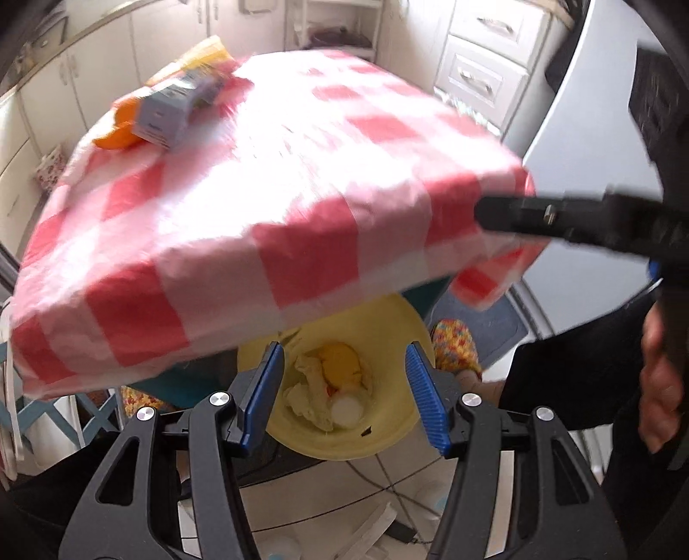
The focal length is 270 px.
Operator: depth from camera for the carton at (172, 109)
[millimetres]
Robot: Roughly 140 millimetres from the viewpoint.
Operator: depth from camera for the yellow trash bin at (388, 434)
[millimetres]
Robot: Roughly 260 millimetres from the viewpoint.
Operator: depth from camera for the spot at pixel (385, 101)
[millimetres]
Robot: Roughly 257 millimetres from the viewpoint.
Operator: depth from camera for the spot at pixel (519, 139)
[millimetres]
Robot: Roughly 560 millimetres from the viewpoint.
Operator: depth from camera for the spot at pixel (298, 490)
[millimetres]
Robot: Roughly 377 millimetres from the viewpoint.
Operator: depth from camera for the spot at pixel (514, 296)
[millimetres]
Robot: Roughly 629 millimetres from the viewpoint.
